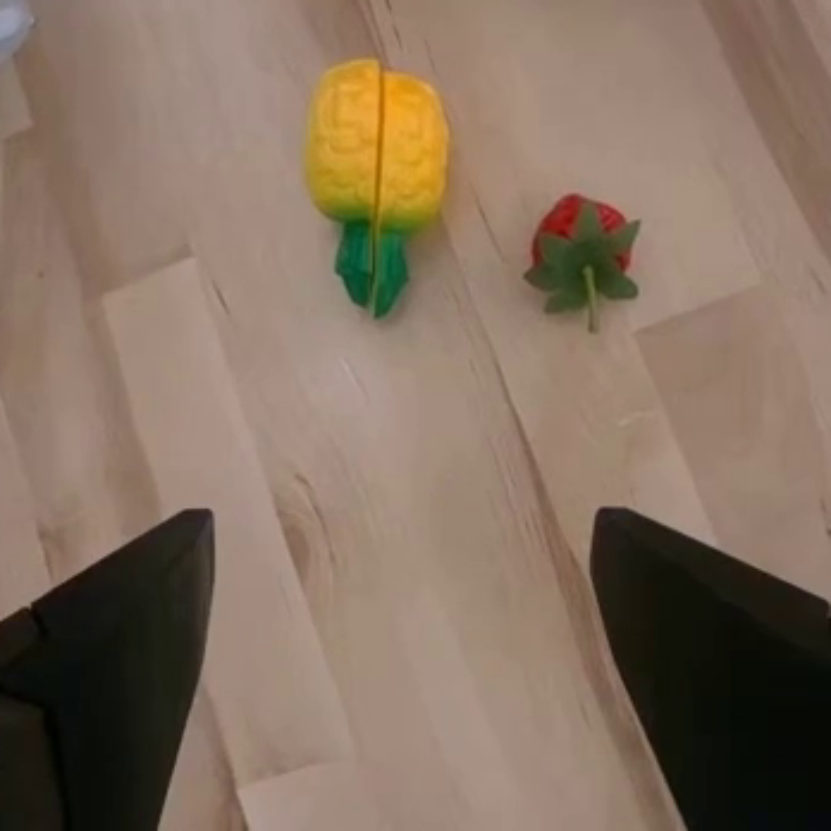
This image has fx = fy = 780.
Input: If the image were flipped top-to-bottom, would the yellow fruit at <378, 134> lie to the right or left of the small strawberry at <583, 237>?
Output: left
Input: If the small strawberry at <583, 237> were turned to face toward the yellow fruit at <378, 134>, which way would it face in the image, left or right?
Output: left
